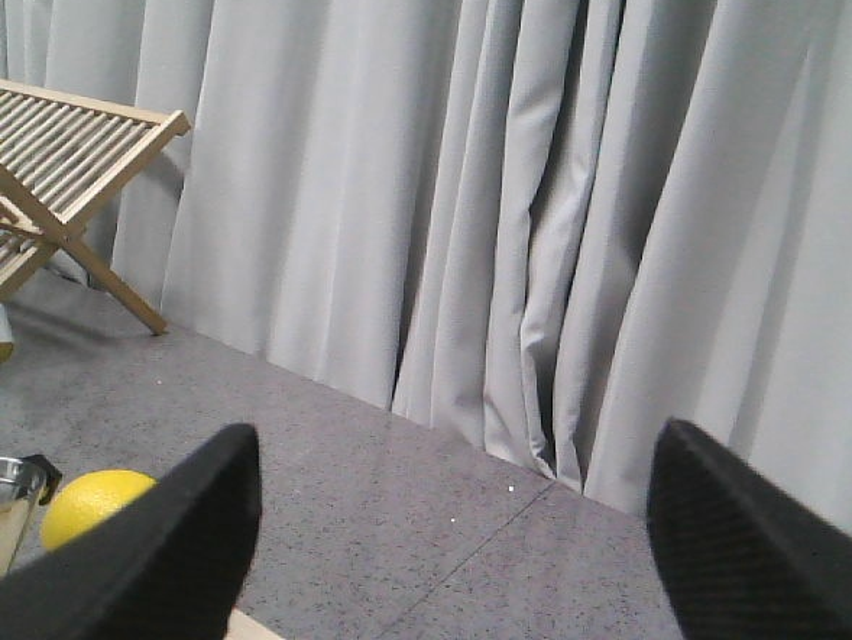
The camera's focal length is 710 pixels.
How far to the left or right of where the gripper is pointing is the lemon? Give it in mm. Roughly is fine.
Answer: 209 millimeters left
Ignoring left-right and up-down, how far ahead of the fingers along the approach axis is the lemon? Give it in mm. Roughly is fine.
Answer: 241 millimeters
